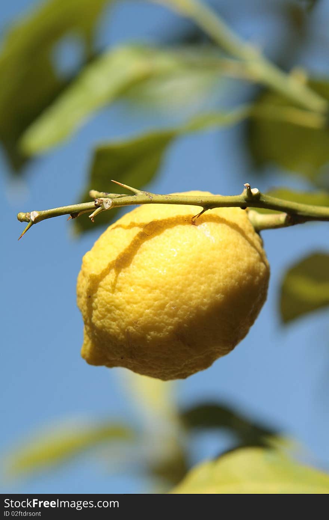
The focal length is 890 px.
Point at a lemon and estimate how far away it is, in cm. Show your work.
Pixel: (171, 289)
Endpoints: (83, 341), (260, 238)
Size in pixels = √((260 - 83)² + (341 - 238)²) = 205 px
True size ≈ 7.7 cm
Depth = focal length × true size / size in pixels = 890 × 7.7 / 205 = 33.4 cm
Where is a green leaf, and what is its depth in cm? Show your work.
Pixel: (110, 88)
Endpoints: (21, 141), (213, 50)
Size in pixels = √((213 - 21)² + (141 - 50)²) = 212 px
True size ≈ 10.9 cm
Depth = focal length × true size / size in pixels = 890 × 10.9 / 212 = 45.8 cm
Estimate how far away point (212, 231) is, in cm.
33.4
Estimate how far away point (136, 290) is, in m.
0.330
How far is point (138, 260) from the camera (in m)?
0.332
